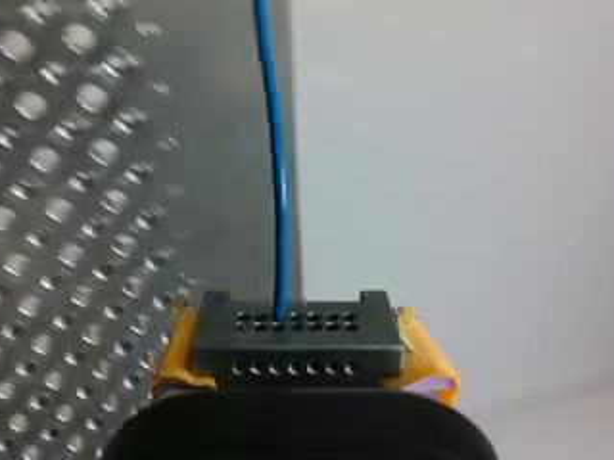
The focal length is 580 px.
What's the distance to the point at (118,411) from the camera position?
About 26.4 cm from the camera.
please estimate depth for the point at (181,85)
That's 20.7 cm.
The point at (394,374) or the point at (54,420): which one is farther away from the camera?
I think the point at (54,420).
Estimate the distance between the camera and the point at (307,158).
25.3 cm, roughly.
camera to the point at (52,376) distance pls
Roughly 24.6 cm.
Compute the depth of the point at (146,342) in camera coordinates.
I'd estimate 25.1 cm.
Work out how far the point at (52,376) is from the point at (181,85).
13.9 cm or so.
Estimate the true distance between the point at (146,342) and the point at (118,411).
The distance is about 4.1 cm.
